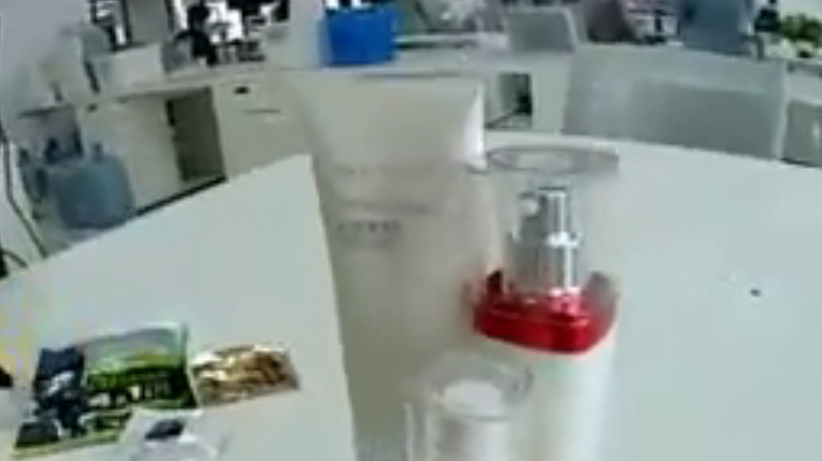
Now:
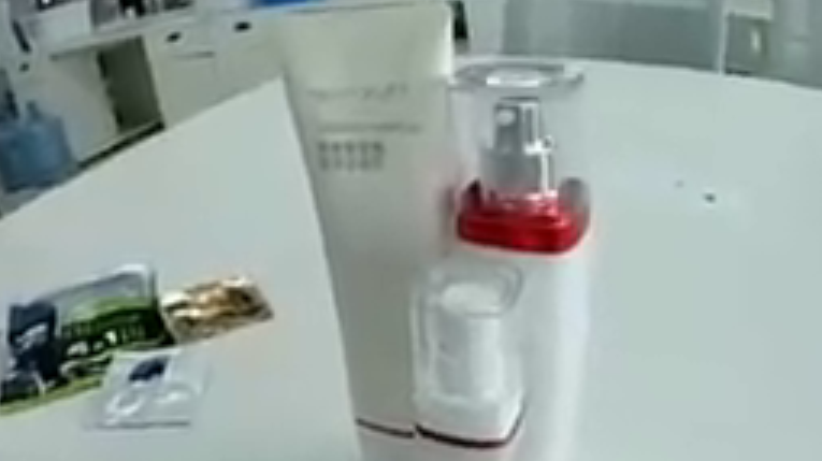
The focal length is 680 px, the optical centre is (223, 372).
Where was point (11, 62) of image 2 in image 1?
[79, 101]
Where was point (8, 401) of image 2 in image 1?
[24, 445]
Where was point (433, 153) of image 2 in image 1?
[453, 238]
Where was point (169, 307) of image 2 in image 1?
[196, 368]
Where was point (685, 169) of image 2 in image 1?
[732, 260]
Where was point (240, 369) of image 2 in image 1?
[257, 438]
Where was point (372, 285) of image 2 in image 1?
[384, 371]
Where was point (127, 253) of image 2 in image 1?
[160, 308]
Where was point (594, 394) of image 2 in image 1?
out of view
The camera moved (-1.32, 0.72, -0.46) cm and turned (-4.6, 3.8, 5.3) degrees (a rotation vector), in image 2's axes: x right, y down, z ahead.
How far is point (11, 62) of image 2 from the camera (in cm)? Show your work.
Match in image 1: (79, 101)
Lens distortion: too large to triangulate
Estimated depth ~ 354.6 cm
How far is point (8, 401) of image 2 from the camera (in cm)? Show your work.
Match in image 1: (24, 445)
Lens distortion: too large to triangulate
Estimated depth ~ 40.3 cm
